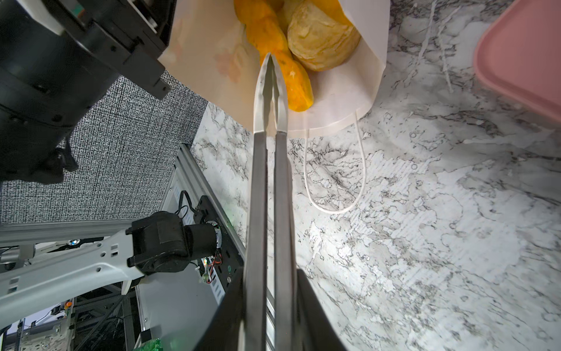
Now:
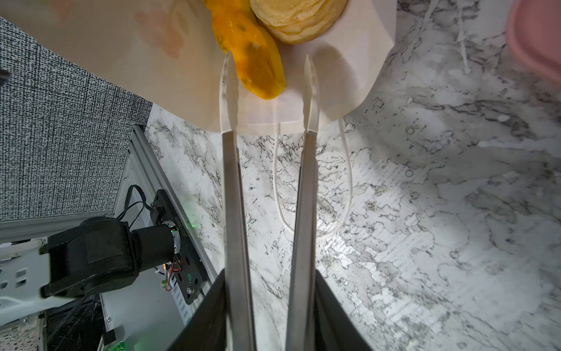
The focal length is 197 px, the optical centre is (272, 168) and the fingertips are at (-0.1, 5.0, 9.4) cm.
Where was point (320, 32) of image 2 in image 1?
[339, 62]
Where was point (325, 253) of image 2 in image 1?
[350, 236]
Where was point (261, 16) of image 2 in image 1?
[296, 53]
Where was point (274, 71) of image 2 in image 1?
[305, 91]
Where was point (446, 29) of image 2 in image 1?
[434, 63]
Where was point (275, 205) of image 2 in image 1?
[307, 200]
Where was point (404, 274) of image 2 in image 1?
[415, 246]
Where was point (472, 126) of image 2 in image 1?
[458, 129]
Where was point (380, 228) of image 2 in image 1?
[394, 210]
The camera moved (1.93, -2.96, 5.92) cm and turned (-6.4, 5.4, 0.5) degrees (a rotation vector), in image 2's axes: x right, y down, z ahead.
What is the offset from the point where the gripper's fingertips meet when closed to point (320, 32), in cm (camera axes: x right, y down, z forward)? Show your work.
In image 1: (339, 62)
Lens distortion: small
With the camera's turn undone = (339, 62) rotated by (6.4, -5.4, -0.5) degrees = (322, 35)
Parallax in y = 35 - 32 = 3 px, too small to triangulate
Depth ≈ 17.2 cm
Right of the camera ≈ 4.3 cm
Down from the camera ≈ -11.2 cm
From the fingertips = (right, down, depth) - fingertips = (4.3, -11.2, 17.2) - (-0.1, 5.0, 9.4) = (4.4, -16.2, 7.8) cm
Between the fingers? no
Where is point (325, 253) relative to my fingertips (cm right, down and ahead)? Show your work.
In image 1: (350, 236)
Lens distortion: small
With the camera's turn undone = (350, 236) rotated by (6.4, -5.4, -0.5) degrees = (328, 210)
Parallax in y = 210 - 253 = -43 px
Pixels from centre = 210 - 168 = 42 px
Depth = (focal length · move down - pixels from centre · move ahead) / parallax = (197 · (-2.96) - 42 · 5.92) / (-43) = (-583.12 - 248.64) / (-43) = -831.76 / (-43) = 19.3 cm
Right of the camera ≈ 5.2 cm
Down from the camera ≈ 7.8 cm
From the fingertips = (right, down, depth) - fingertips = (5.2, 7.8, 19.3) - (-0.1, 5.0, 9.4) = (5.3, 2.8, 9.9) cm
Between the fingers? no
